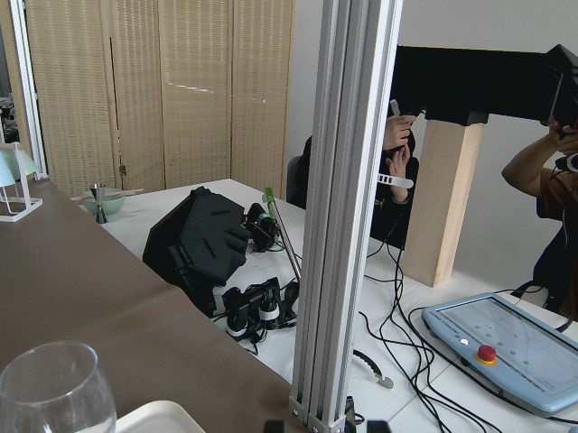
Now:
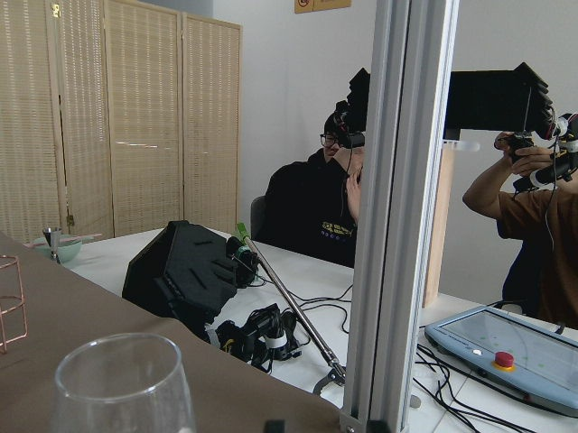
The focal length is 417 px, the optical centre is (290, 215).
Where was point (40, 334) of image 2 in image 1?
[67, 291]
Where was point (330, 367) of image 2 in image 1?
hidden
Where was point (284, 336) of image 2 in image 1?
[276, 309]
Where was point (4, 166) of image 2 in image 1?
[65, 118]
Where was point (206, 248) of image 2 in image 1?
[222, 218]
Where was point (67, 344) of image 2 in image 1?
[87, 302]
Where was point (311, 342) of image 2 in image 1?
hidden
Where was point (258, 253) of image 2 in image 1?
[279, 220]
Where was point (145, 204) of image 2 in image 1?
[195, 154]
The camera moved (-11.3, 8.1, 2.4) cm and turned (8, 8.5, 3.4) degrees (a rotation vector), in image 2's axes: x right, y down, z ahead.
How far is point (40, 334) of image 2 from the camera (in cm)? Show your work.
Match in image 1: (67, 291)
Lens distortion: small
Corrected for the turn = (67, 291) rotated by (-8, -8.5, -3.4) degrees = (-24, 382)
Disparity in x = -24 − 40 = -64 px
Pixels from centre = -24 − 290 = -314 px
Depth = (focal length × move right − pixels from centre × move ahead) ÷ disparity = (417 × (-11.3) − (-314) × 2.4) ÷ (-64) = (-4712.1 − (-753.6)) ÷ (-64) = -3958.5 ÷ (-64) = 61.9 cm
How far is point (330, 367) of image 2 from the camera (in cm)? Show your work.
Match in image 1: hidden, so can't triangulate
Depth by eye ≈ 74.5 cm
